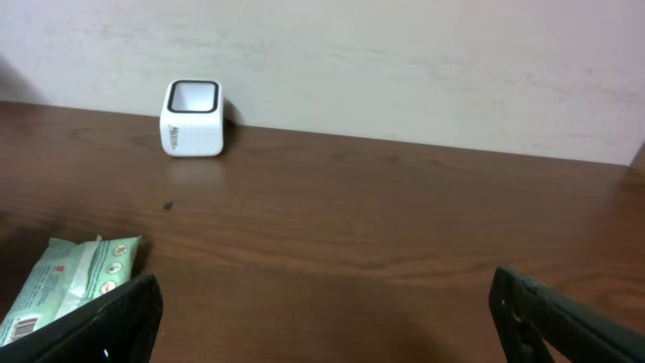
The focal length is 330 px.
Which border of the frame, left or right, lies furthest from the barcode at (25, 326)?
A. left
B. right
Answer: B. right
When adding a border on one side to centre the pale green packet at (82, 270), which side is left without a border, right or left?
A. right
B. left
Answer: A. right
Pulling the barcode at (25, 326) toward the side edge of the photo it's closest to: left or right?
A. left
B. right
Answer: A. left
